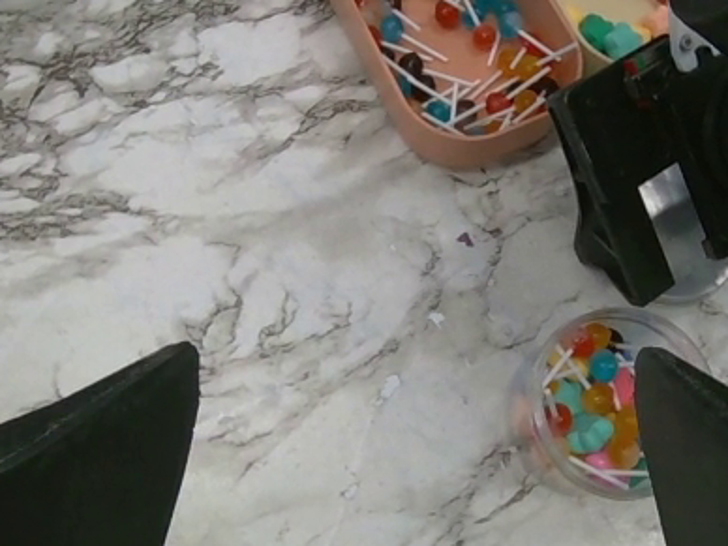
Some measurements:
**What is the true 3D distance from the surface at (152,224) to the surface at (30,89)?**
10 cm

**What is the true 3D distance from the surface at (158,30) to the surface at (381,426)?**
25 cm

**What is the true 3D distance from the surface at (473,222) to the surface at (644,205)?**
11 cm

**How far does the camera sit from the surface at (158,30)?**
42 cm

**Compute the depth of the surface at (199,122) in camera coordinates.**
41 cm

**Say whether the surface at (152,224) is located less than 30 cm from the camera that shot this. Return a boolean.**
false

